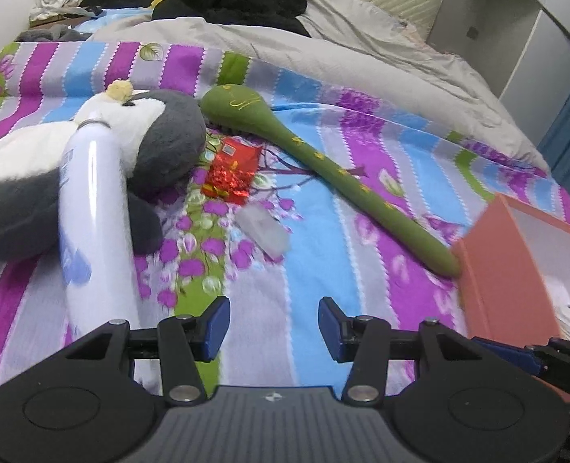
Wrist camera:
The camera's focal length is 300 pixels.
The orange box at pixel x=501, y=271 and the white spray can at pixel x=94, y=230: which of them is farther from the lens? the orange box
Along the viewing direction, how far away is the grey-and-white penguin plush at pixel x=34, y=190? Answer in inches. 7in
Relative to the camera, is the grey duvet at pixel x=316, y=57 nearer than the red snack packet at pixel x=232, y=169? no
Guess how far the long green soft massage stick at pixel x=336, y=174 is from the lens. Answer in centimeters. 38cm
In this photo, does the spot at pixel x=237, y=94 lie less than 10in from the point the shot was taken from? no
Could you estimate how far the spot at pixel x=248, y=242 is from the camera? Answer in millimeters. 306mm
